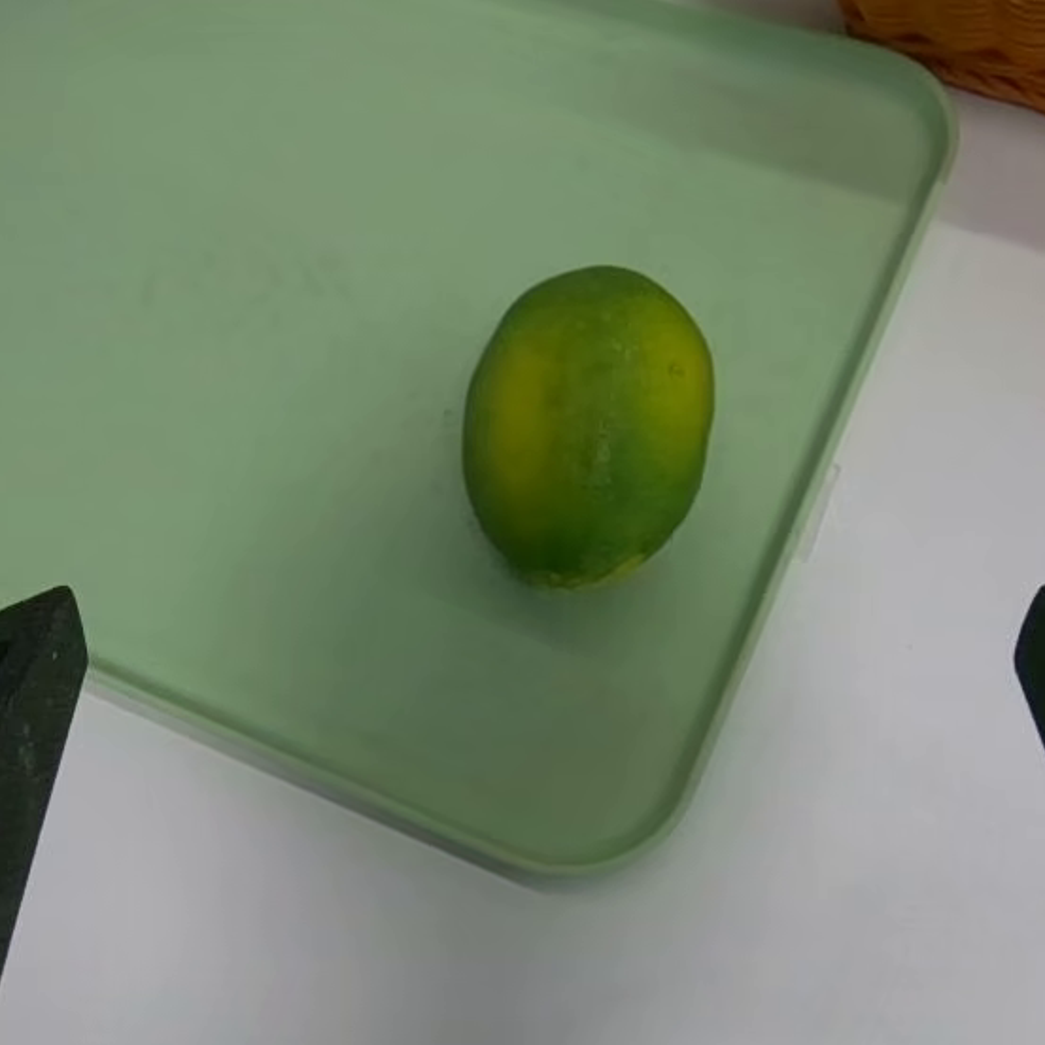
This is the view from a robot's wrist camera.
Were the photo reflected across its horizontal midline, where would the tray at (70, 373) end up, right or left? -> Left.
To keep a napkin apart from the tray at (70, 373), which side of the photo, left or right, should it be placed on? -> Right.
